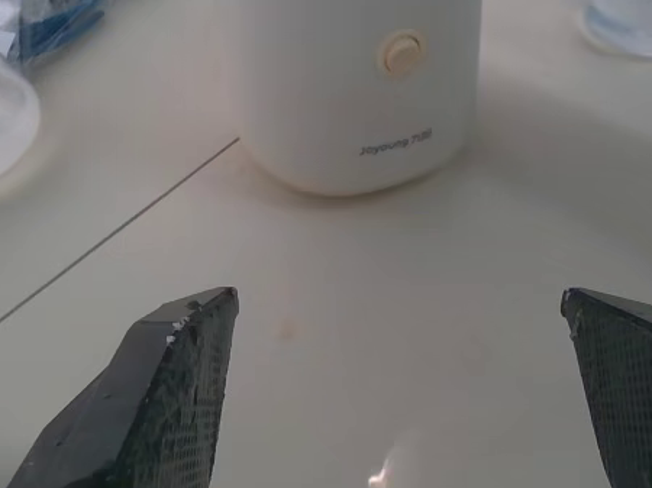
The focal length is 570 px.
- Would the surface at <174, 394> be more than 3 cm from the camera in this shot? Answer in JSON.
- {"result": true}
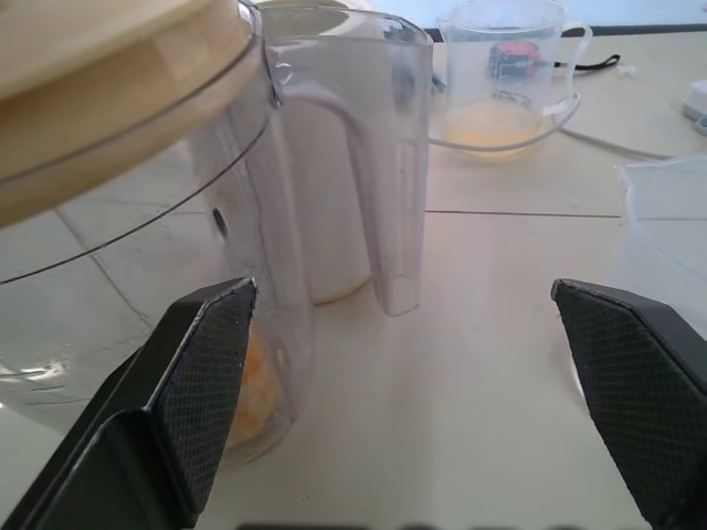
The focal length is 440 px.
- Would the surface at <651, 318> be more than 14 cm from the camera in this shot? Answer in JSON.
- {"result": false}
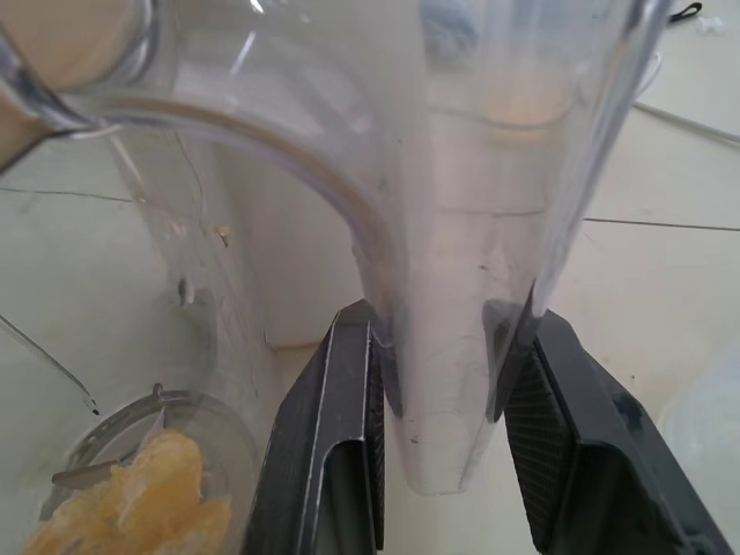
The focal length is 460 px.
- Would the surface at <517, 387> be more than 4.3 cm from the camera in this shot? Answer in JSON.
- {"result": true}
